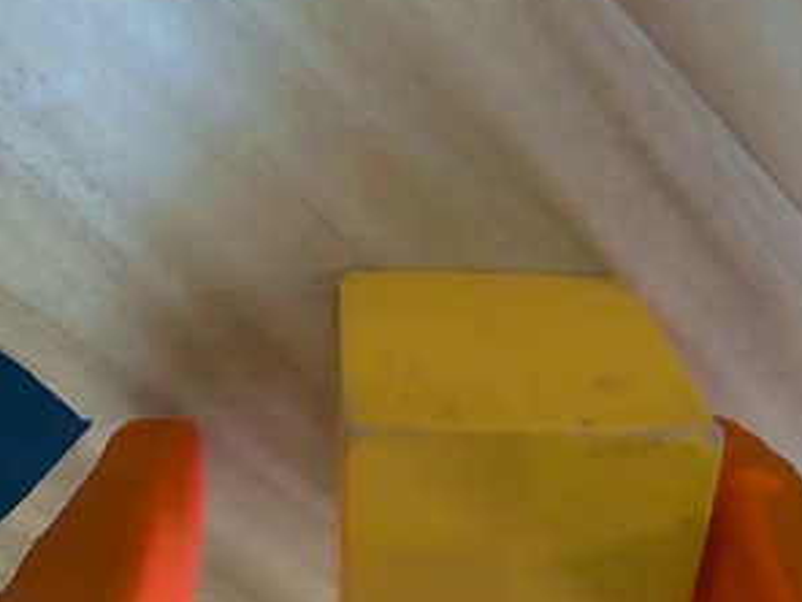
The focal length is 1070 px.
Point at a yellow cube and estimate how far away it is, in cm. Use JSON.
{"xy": [529, 478], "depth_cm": 11.2}
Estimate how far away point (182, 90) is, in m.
0.127
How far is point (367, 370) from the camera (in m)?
0.118
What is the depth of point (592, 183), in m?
0.135
